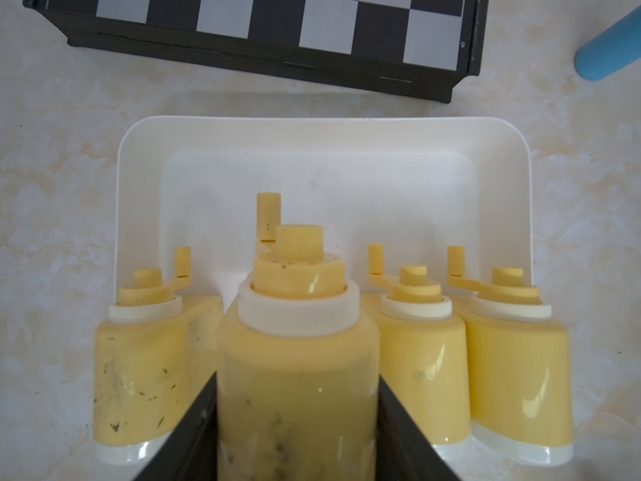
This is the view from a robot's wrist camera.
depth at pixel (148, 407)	12 centimeters
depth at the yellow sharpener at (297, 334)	6 centimeters
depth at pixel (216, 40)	18 centimeters
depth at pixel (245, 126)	18 centimeters
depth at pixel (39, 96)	20 centimeters
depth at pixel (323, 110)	22 centimeters
